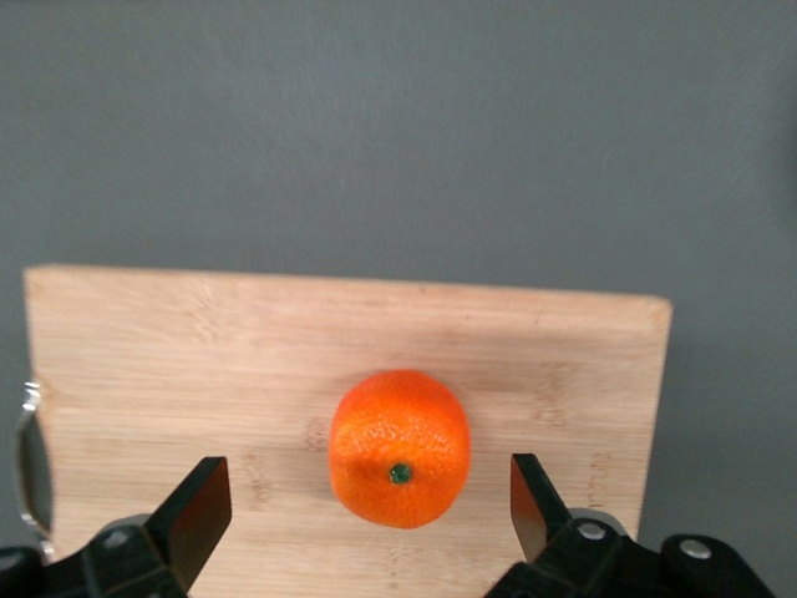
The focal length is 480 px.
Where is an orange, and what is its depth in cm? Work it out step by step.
Location: (400, 435)
Endpoints: (399, 370), (399, 527)
Size in pixels = 527 − 370 = 157 px
Physical size ≈ 7.1 cm
Depth = focal length × physical size ÷ size in pixels = 480 × 7.1 ÷ 157 = 21.7 cm
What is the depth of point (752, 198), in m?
0.25
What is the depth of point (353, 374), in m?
0.26
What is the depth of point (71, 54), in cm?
23.8
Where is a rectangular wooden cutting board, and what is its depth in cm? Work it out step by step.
Location: (165, 368)
Endpoints: (43, 427), (648, 454)
Size in pixels = √((648 − 43)² + (454 − 427)²) = 606 px
Physical size ≈ 32.9 cm
Depth = focal length × physical size ÷ size in pixels = 480 × 32.9 ÷ 606 = 26.1 cm
